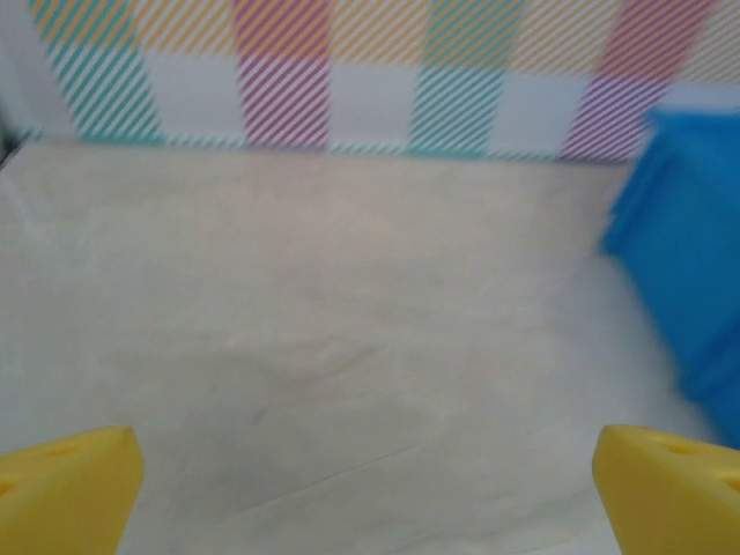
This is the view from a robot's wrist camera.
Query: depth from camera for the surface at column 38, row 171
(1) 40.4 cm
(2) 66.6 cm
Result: 1
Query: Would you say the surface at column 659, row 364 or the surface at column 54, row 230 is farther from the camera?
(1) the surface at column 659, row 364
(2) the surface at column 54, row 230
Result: 2
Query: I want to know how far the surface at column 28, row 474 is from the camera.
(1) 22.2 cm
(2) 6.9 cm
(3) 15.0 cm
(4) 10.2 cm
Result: 2
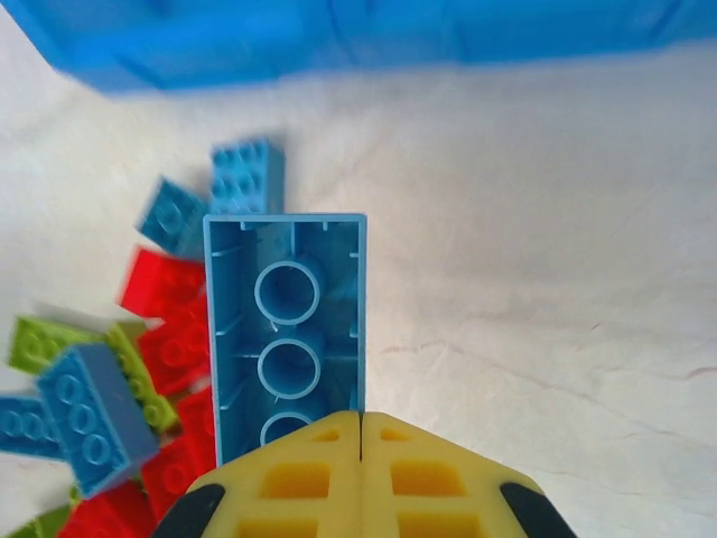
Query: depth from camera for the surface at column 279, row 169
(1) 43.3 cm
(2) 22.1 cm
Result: 2
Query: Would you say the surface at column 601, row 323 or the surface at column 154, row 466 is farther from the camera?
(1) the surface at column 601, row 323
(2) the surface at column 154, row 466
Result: 2
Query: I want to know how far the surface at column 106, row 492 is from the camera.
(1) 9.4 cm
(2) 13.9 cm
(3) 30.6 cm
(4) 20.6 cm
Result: 4
